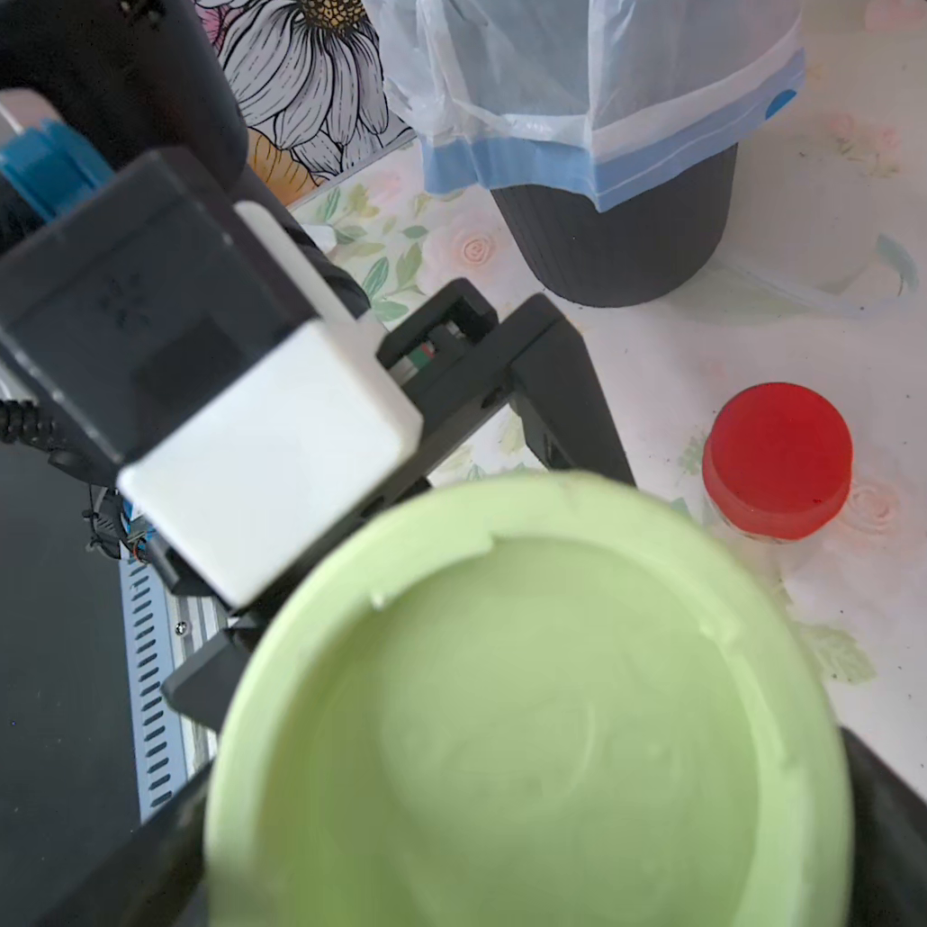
Query: How far do I shift left or right to line up with the red lid at (780, 452)?
[A] 11.5 centimetres right
[B] 11.5 centimetres left
Result: A
